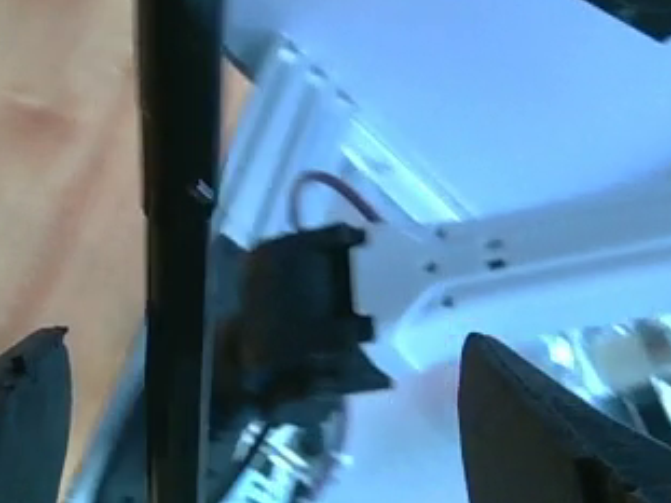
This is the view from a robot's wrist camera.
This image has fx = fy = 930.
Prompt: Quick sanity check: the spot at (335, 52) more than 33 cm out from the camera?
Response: yep

